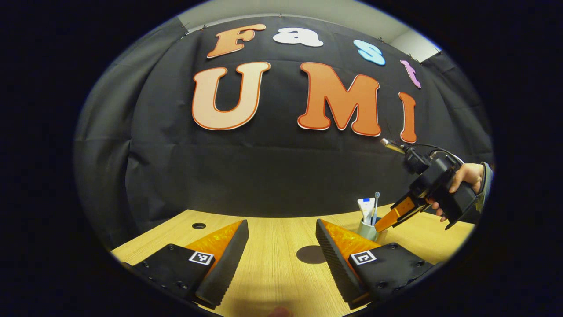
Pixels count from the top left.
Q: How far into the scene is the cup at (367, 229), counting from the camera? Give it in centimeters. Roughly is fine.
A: roughly 31 cm
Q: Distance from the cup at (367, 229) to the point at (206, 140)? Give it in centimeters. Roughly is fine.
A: roughly 65 cm
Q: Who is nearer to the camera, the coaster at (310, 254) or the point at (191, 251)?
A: the point at (191, 251)
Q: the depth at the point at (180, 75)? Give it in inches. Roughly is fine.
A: roughly 17 in
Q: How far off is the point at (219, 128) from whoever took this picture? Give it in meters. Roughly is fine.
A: roughly 0.47 m
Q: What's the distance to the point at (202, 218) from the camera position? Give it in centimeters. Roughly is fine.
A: roughly 49 cm
